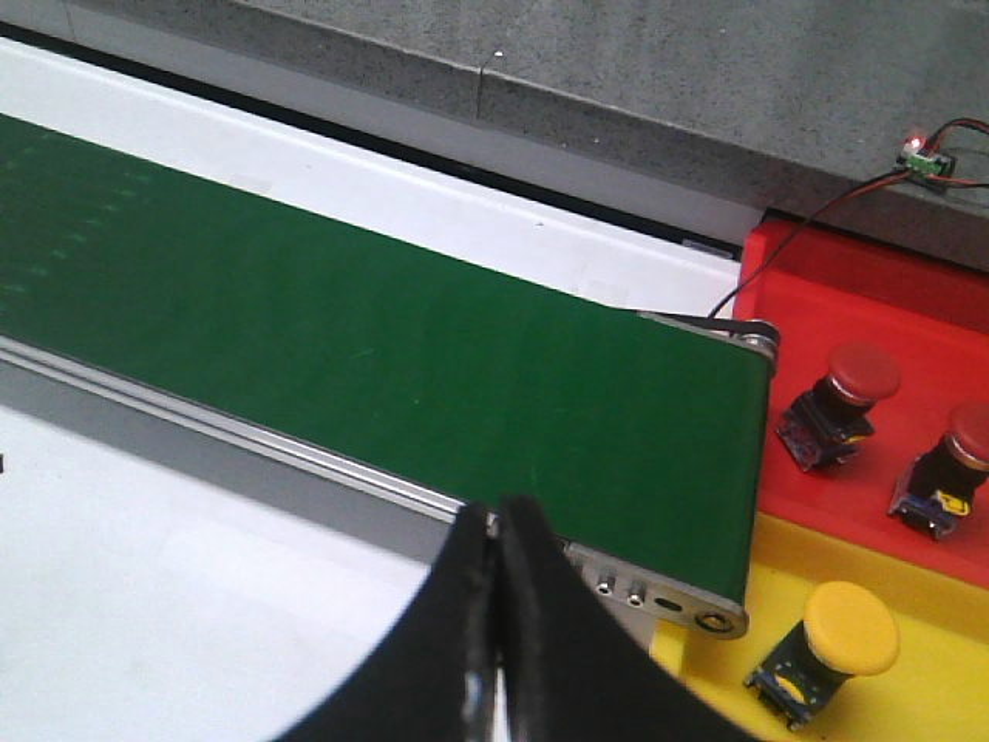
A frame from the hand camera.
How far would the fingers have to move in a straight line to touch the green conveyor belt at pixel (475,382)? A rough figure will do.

10 inches

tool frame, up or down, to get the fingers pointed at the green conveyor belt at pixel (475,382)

down

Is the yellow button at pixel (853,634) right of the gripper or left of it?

right

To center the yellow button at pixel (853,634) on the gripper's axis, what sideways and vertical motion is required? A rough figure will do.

right: 6 inches; down: 6 inches

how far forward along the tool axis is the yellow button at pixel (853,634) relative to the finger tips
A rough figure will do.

6 inches

